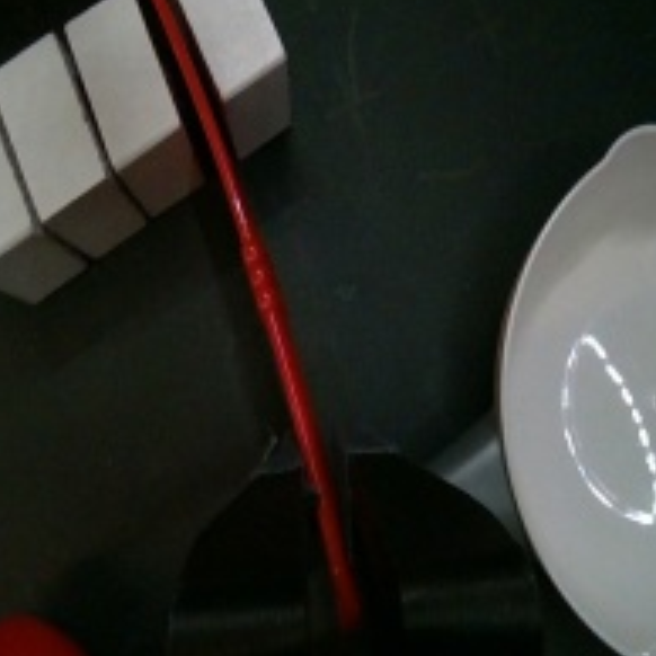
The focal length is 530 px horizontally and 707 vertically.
Where in the image can you see a white bowl?
<630, 366>

What's the depth of pixel <522, 103> in this frame in centimetres? Round it.
Around 19cm.

How far is pixel <143, 299> from where the picture was taken in centimetres? Round it.
That's 18cm.

